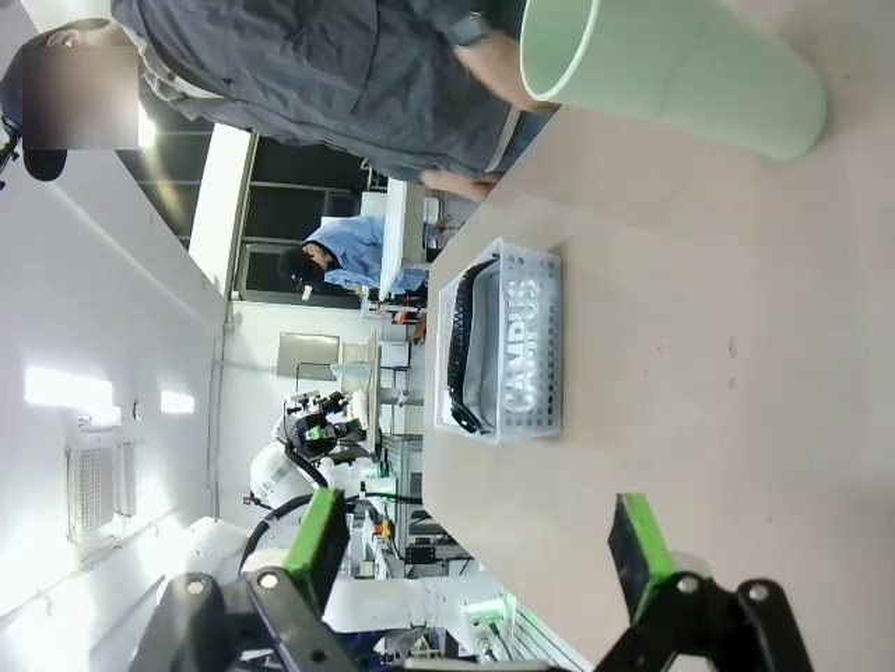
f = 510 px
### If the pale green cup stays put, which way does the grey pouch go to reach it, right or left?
right

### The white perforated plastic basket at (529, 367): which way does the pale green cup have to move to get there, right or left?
left

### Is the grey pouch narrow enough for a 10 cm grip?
yes

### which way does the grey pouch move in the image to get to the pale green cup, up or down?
up

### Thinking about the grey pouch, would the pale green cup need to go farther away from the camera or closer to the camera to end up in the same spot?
farther

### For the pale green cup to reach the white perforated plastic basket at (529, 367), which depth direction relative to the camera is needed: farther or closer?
farther

